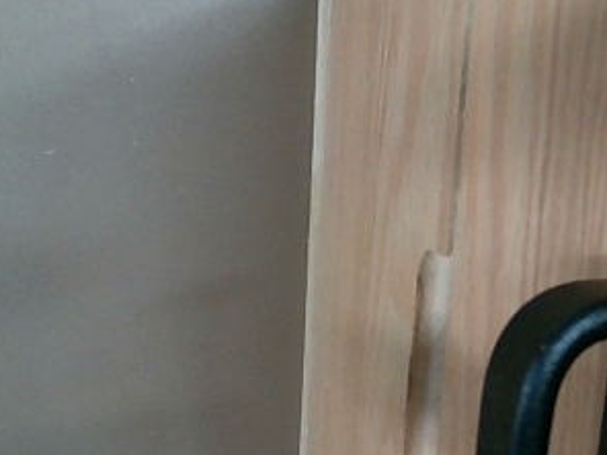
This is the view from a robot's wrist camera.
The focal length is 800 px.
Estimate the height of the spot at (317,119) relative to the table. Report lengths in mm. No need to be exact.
It's 0 mm up.
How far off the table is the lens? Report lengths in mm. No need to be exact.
The camera is at 371 mm.
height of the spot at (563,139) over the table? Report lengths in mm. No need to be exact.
Its height is 215 mm.
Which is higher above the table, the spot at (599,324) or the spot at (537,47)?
The spot at (599,324) is higher.
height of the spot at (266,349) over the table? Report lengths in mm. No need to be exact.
Its height is 0 mm.
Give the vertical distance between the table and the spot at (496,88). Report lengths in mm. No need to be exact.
It's 181 mm up.
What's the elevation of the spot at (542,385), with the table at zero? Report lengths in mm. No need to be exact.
It's 264 mm up.
